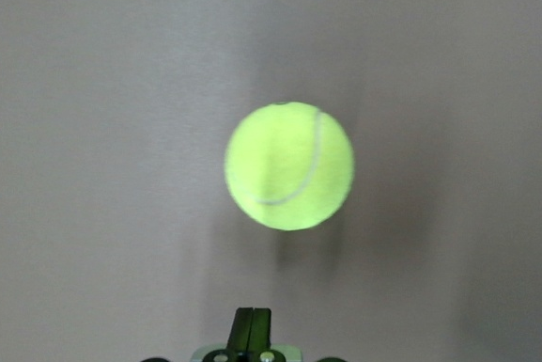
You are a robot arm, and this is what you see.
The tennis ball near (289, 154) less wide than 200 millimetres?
yes
